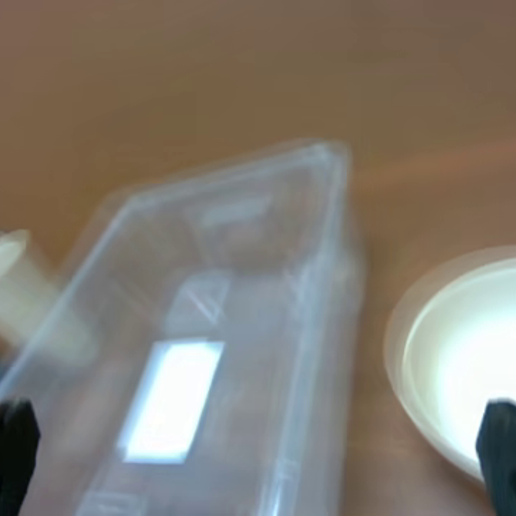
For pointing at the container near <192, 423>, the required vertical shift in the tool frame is down.
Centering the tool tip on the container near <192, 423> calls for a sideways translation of 6 centimeters to the left.
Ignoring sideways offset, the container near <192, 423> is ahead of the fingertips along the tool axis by 26 centimeters.
